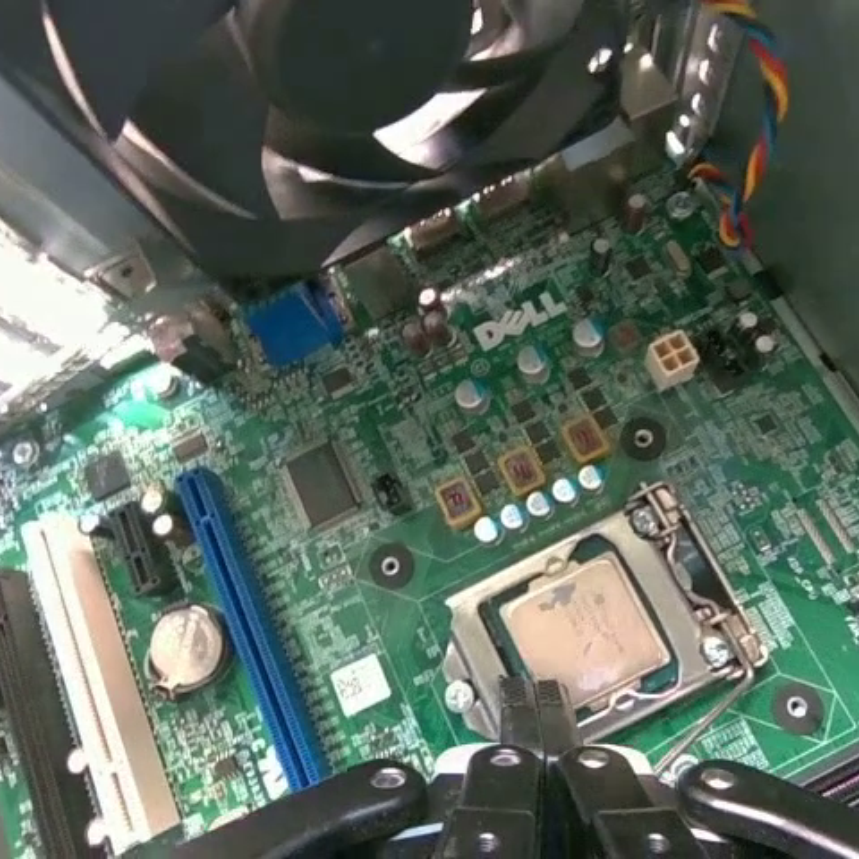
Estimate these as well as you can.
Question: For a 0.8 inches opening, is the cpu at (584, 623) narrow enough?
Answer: no

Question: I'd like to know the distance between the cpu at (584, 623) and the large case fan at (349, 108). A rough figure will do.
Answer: 5 inches

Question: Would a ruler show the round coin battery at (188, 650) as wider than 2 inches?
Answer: no

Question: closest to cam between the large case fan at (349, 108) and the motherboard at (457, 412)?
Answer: the large case fan

